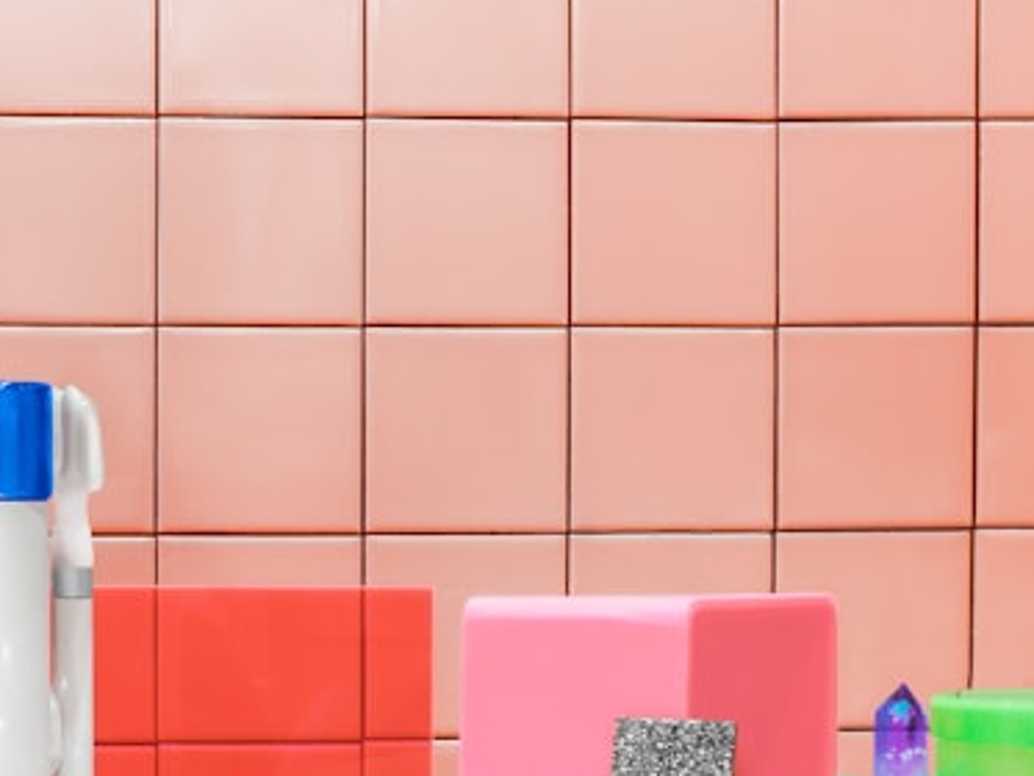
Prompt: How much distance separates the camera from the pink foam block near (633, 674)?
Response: 45.4 inches.

